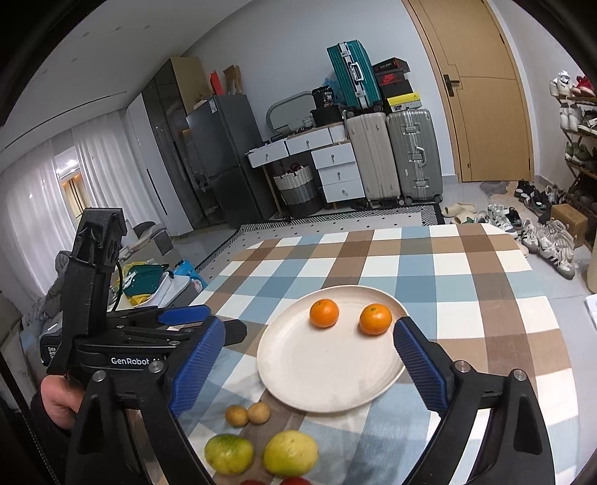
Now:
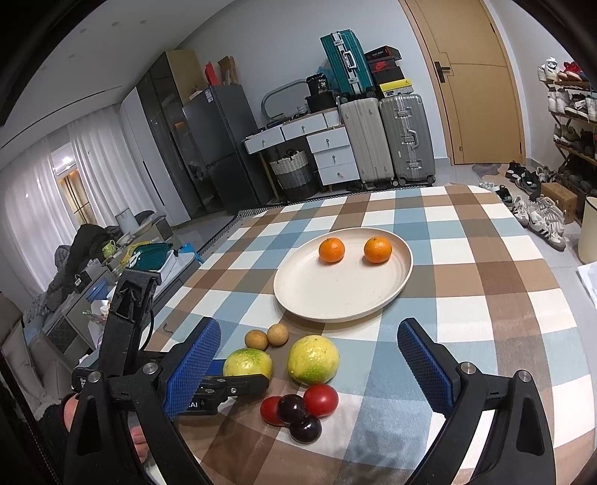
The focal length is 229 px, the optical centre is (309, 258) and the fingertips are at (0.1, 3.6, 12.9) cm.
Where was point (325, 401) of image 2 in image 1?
out of view
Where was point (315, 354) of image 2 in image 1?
[290, 458]
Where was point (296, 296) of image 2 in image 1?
[279, 373]
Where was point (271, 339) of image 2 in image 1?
[252, 419]
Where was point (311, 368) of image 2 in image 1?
[286, 470]
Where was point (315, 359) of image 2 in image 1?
[290, 463]
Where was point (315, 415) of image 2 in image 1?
out of view
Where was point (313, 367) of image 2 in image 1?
[287, 469]
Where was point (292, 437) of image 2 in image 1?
out of view
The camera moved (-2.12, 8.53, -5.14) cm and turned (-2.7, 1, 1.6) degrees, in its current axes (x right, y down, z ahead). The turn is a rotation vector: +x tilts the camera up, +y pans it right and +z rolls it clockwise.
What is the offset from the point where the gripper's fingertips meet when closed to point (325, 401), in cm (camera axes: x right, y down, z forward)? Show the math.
Same point in image 1: out of view, so can't triangulate
Depth by eye ≈ 18.6 cm
Right of the camera ≈ 1.6 cm
Down from the camera ≈ 13.7 cm
From the fingertips = (right, down, depth) − fingertips = (1.6, 13.7, 18.6) − (0.1, 3.6, 12.9) = (1.5, 10.1, 5.7) cm
If I closed now, would that point be between the fingertips? no
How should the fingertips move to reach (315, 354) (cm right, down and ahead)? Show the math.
Same point in image 1: (290, 458)
Lens distortion: too large to triangulate
Depth by eye ≈ 21.3 cm
Right of the camera ≈ 0.7 cm
Down from the camera ≈ 9.6 cm
From the fingertips = (right, down, depth) − fingertips = (0.7, 9.6, 21.3) − (0.1, 3.6, 12.9) = (0.6, 6.0, 8.4) cm
If I closed now, would that point be between the fingertips? no
